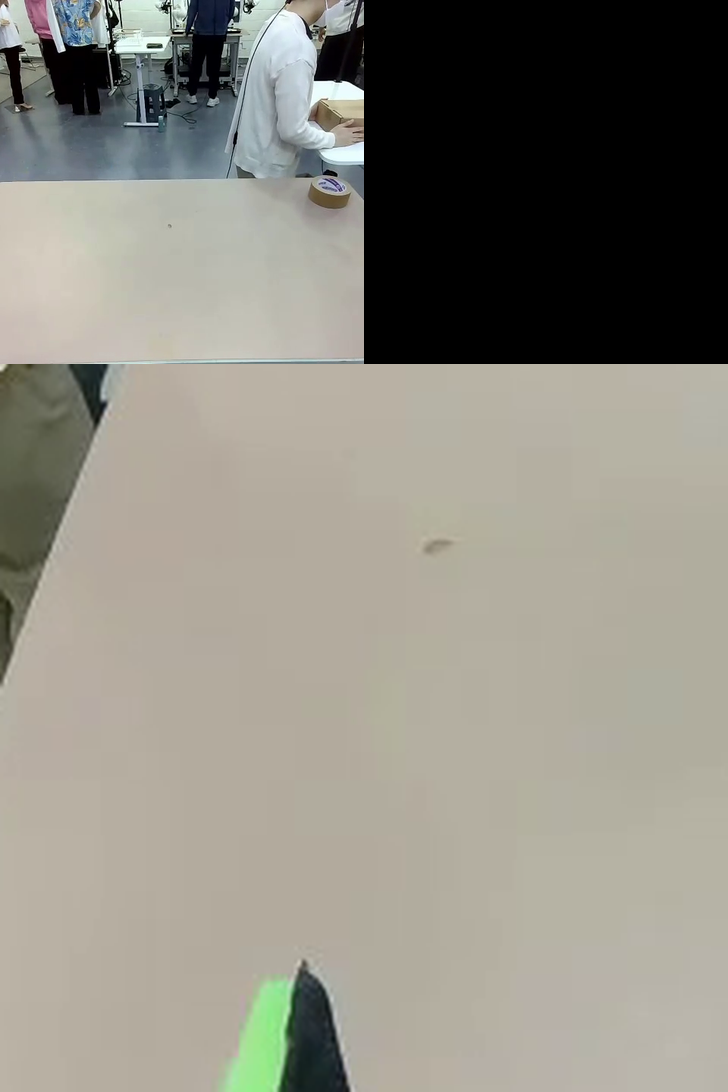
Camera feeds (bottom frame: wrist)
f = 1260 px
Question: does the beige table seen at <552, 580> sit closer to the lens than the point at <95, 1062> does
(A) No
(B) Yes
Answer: (A)

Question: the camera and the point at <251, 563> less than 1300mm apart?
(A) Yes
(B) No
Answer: (A)

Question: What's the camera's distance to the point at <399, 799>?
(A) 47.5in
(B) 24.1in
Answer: (B)

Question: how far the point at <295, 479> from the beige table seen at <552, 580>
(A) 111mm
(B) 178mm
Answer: (B)

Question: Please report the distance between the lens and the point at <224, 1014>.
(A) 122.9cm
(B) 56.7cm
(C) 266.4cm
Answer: (B)

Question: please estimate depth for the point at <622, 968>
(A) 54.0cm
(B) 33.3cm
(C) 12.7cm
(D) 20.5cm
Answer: (A)

